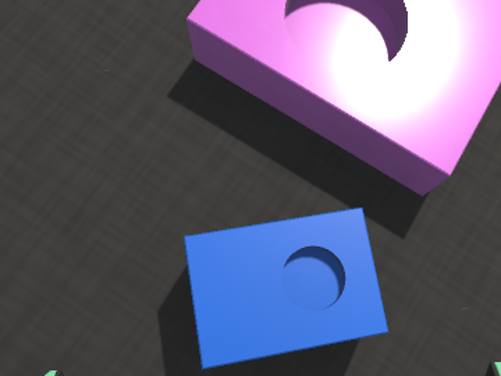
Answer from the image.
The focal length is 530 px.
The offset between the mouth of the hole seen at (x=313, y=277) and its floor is 0.5 centimeters.
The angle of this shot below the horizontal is 76°.
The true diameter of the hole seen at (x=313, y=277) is 2.1 centimeters.
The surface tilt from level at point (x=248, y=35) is 0°.
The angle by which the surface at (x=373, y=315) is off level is 0°.
